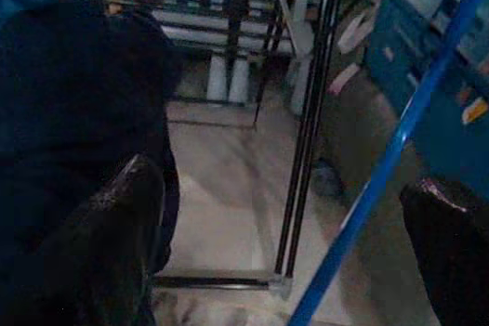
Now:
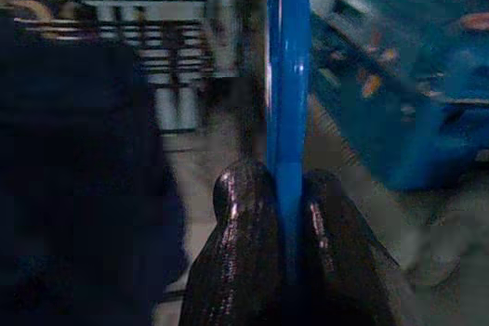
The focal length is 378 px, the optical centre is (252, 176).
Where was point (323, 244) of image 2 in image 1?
on the gripper
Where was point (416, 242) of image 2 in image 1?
hidden
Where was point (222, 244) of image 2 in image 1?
on the gripper
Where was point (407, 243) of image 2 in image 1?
hidden
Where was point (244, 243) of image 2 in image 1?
on the gripper
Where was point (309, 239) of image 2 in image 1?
on the gripper
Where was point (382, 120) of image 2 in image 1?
[480, 155]
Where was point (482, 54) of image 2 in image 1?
out of view
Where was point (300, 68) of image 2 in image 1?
moved
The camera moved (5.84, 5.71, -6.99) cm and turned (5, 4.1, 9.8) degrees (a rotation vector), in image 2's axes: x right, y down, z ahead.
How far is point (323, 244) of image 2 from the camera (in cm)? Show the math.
In image 1: it moves with the camera, so can't triangulate
Estimated depth ≈ 6.7 cm
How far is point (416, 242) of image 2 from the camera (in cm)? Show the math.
In image 1: hidden, so can't triangulate
Estimated depth ≈ 57.5 cm
